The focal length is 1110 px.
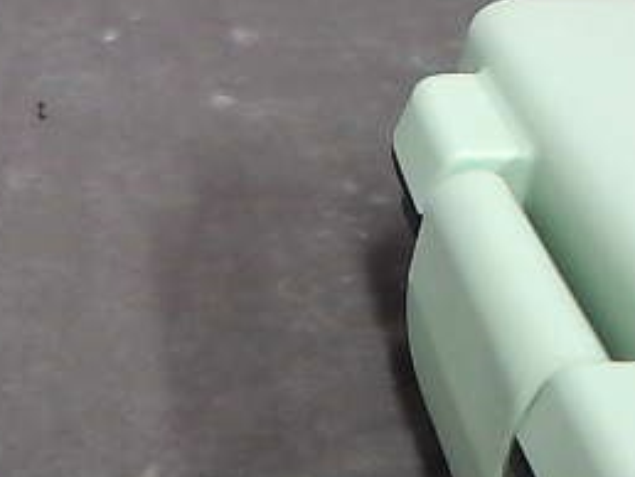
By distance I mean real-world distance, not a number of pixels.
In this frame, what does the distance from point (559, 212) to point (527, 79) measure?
1.94 inches

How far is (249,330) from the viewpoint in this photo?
1.113 feet

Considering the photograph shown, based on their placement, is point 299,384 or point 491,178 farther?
point 299,384

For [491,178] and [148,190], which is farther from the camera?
[148,190]

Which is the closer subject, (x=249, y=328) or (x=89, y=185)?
(x=249, y=328)

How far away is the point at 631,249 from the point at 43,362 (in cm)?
16.6

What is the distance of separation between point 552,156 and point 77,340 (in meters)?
0.145

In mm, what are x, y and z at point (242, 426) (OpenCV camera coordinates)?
(-20, 51, 303)

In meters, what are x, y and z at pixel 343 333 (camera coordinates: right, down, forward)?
(0.008, 0.029, 0.343)

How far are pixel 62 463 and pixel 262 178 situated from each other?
0.532 ft

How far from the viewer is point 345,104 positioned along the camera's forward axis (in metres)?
0.475

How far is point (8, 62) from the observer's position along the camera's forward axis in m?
0.483

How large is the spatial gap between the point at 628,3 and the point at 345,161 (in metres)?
0.126

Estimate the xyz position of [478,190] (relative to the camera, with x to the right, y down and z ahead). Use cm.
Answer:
(3.8, -1.1, 27.2)

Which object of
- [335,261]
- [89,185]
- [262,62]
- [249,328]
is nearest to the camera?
[249,328]

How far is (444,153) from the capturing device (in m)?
0.283

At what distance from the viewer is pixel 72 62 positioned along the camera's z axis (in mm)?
489

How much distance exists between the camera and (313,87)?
487 millimetres

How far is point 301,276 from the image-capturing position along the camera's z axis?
0.366m

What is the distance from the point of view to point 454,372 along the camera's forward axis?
10.24 inches

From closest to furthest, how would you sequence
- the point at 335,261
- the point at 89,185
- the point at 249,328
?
the point at 249,328, the point at 335,261, the point at 89,185

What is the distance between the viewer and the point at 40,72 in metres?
0.476

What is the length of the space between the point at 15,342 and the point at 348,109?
0.199 metres
